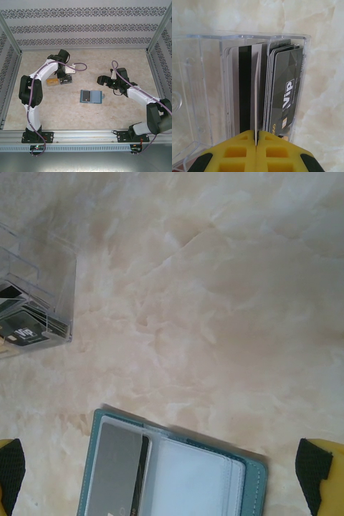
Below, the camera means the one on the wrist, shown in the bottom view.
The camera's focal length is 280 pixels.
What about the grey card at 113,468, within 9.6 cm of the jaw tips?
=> No.
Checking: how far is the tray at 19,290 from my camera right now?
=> About 28.4 cm.
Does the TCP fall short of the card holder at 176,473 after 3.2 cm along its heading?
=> Yes.
